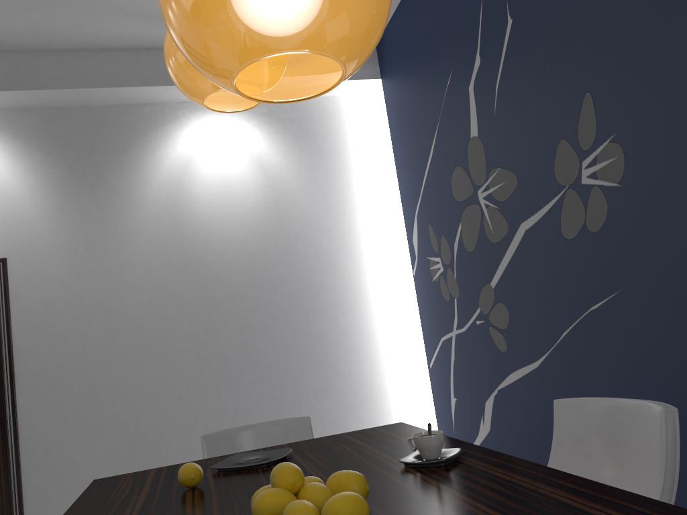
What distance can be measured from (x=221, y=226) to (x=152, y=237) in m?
0.52

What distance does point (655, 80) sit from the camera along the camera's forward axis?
2.15m

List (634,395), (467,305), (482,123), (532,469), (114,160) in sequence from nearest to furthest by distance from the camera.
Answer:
(532,469) → (634,395) → (482,123) → (467,305) → (114,160)

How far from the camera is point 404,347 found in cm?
490

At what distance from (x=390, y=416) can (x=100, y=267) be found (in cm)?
252

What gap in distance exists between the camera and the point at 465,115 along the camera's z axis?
3579mm

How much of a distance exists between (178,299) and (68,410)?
3.56ft

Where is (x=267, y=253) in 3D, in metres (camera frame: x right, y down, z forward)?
(-0.61, -0.03, 4.76)

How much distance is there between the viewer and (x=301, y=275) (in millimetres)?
4798

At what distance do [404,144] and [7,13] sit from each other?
2.83 m

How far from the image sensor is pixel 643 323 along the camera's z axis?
2340mm

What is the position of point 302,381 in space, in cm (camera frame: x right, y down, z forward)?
(-32, 97, 466)

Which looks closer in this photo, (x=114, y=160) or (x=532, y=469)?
(x=532, y=469)

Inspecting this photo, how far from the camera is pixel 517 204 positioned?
313 cm

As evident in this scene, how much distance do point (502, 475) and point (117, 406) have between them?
3651 mm

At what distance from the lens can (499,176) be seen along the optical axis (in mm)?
3272

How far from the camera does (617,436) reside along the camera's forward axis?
196 centimetres

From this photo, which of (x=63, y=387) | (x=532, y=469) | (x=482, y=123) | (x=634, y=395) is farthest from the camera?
(x=63, y=387)

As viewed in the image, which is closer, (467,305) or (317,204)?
(467,305)

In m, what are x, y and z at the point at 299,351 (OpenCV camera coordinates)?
(-0.35, 0.74, 4.70)

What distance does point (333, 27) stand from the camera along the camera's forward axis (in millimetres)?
811

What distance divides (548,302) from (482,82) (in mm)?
1288

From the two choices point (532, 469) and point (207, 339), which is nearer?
point (532, 469)
